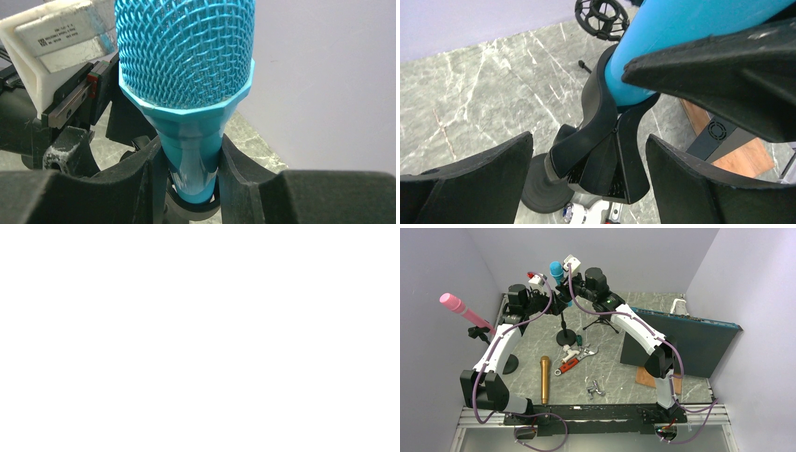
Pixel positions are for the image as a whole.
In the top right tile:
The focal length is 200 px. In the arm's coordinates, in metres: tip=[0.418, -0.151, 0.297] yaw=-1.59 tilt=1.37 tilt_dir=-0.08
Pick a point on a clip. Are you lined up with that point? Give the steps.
Clip: pixel (605, 149)
Going straight down, the gripper lands at: (589, 136)
Gap right in the picture: about 0.000 m
Gap up in the picture: about -0.020 m
Picture right, in the arm's axes = (cos(yaw), sin(yaw)) = (cos(-1.59), sin(-1.59)) = (-0.019, -1.000)
Picture up, in the arm's axes = (-sin(yaw), cos(yaw)) = (1.000, -0.019)
Move = gap right * picture right + gap up * picture up = 0.000 * (-0.019, -1.000) + (-0.020) * (1.000, -0.019) = (-0.020, 0.000) m
Goal = tip + move = (0.418, -0.151) + (-0.020, 0.000) = (0.398, -0.151) m
Length of the move = sqrt((-0.020)^2 + 0.000^2) = 0.02000 m
Lined up (within 0.02 m)? 0.02000 >= 0.02, so no
